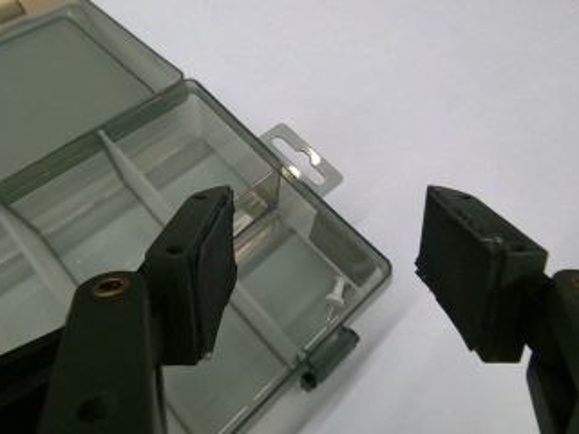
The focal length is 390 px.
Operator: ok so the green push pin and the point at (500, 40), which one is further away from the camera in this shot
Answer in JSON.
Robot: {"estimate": null}
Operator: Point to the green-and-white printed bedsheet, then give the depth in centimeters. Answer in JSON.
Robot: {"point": null, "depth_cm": null}
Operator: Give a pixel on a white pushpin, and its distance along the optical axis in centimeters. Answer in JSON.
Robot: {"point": [333, 295], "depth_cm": 18.3}
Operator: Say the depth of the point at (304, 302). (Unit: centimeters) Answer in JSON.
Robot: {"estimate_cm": 18.2}
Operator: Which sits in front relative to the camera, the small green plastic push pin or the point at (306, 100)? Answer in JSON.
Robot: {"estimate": null}
